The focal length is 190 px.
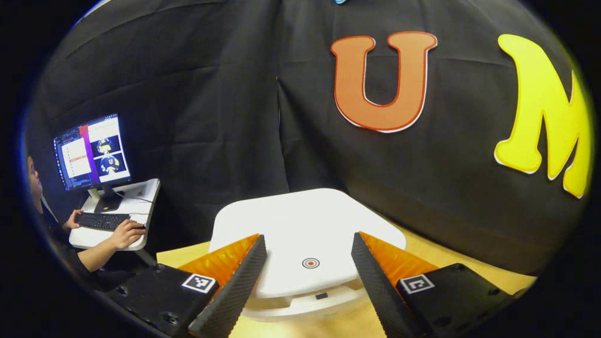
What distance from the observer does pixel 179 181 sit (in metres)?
0.784

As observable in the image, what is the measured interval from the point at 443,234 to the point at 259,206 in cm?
46.5

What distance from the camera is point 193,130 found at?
69.1 centimetres

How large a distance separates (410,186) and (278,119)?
0.570 metres

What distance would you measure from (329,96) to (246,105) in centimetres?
35.6

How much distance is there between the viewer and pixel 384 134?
409 mm

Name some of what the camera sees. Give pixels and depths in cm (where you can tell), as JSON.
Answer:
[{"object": "person", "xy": [99, 254]}, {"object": "lit monitor", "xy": [92, 151]}, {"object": "bin lid", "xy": [305, 225], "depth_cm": 21.1}, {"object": "keyboard", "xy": [102, 220]}]

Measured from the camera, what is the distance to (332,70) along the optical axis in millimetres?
470

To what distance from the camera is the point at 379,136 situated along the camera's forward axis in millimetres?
422

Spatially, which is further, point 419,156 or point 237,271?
point 419,156

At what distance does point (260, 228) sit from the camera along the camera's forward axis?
0.208 meters

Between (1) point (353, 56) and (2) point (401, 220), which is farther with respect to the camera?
(2) point (401, 220)

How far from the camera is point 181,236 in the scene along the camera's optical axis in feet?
3.131

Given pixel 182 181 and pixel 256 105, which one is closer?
pixel 256 105

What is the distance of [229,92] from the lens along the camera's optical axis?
25.59 inches

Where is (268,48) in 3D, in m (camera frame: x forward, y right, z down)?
(0.596, -0.139, -0.528)

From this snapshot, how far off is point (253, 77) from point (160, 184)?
0.726 meters

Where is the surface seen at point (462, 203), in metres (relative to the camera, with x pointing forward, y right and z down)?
(0.291, 0.342, 0.091)
